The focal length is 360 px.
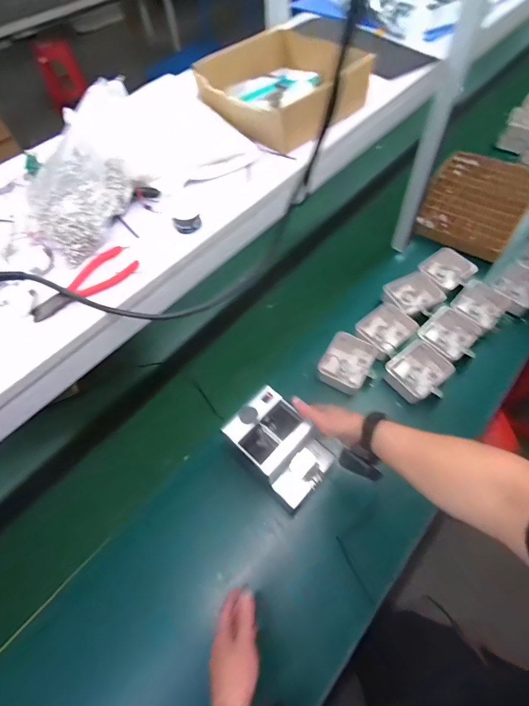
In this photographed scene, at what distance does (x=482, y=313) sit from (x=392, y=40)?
0.617 meters

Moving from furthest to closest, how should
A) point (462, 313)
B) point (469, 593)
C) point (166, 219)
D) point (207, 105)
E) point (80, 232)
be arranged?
point (462, 313), point (469, 593), point (207, 105), point (166, 219), point (80, 232)

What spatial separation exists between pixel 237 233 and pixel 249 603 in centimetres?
51.0

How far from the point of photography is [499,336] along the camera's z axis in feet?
2.799

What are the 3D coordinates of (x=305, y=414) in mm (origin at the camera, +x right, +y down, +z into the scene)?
(71, 106, 621)

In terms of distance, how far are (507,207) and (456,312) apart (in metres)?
0.433

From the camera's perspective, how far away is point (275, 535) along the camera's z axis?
2.703ft

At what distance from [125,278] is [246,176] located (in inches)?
9.30

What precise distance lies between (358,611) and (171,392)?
62.0 cm

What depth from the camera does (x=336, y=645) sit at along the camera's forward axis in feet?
2.372

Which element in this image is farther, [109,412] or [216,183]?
[109,412]

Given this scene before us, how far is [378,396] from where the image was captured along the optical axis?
818 millimetres

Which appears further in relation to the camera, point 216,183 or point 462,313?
point 462,313

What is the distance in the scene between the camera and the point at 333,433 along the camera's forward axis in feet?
1.950

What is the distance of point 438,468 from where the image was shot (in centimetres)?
44.0

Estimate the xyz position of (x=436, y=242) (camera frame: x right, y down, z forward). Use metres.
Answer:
(0.494, -0.316, 1.037)

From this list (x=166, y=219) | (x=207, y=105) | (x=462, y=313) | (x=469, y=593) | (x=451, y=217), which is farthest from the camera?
(x=451, y=217)

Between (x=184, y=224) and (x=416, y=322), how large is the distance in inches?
25.09

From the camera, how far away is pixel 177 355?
886mm

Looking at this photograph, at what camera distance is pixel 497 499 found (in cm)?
38.4

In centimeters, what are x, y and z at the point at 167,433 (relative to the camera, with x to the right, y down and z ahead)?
(-22.8, 18.8, 84.5)

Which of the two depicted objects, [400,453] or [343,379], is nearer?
[400,453]

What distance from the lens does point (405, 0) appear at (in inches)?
29.01
